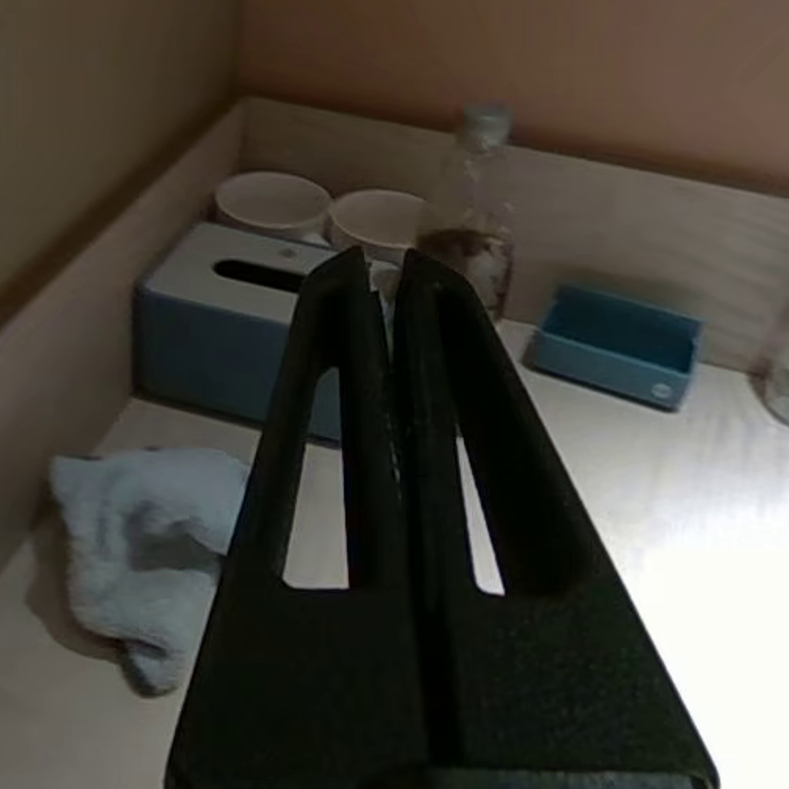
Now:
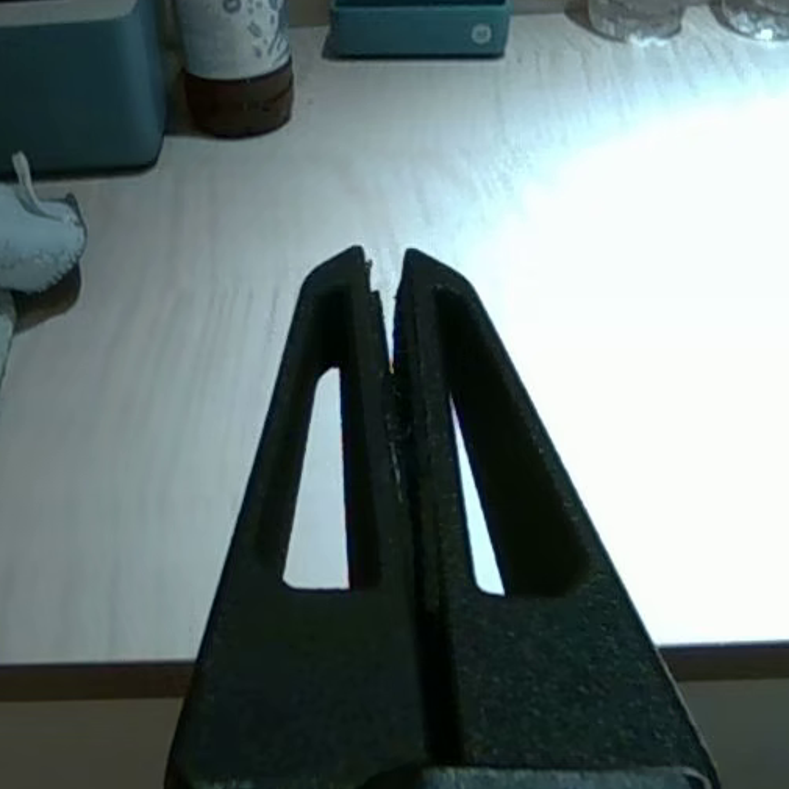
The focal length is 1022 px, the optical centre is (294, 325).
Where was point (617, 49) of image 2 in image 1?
[782, 433]
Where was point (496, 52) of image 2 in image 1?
[671, 407]
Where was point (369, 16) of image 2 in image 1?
[569, 346]
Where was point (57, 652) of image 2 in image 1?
out of view
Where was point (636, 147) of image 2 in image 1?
[763, 554]
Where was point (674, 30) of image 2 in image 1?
out of view
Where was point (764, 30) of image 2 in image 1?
out of view
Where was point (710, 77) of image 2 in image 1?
out of view
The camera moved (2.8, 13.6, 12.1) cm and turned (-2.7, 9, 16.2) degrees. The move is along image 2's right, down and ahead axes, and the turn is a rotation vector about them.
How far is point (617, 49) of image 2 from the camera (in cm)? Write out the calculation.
Same point in image 1: (782, 433)
Lens distortion: small
With the camera's turn undone = (782, 433) rotated by (2.7, -9, -16.2) degrees = (602, 270)
Parallax in y = 270 - 49 = 221 px
Pixels from centre = 270 - 325 = -55 px
Depth = (focal length * move down - pixels from centre * move ahead) / parallax = (1022 * 13.6 - (-55) * 12.1) / 221 = (13899.2 - (-665.5)) / 221 = 14564.7 / 221 = 65.9 cm
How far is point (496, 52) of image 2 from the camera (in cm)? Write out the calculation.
Same point in image 1: (671, 407)
Lens distortion: small
With the camera's turn undone = (671, 407) rotated by (2.7, -9, -16.2) degrees = (500, 275)
Parallax in y = 275 - 52 = 223 px
Pixels from centre = 275 - 325 = -50 px
Depth = (focal length * move down - pixels from centre * move ahead) / parallax = (1022 * 13.6 - (-50) * 12.1) / 223 = (13899.2 - (-605)) / 223 = 14504.2 / 223 = 65.0 cm
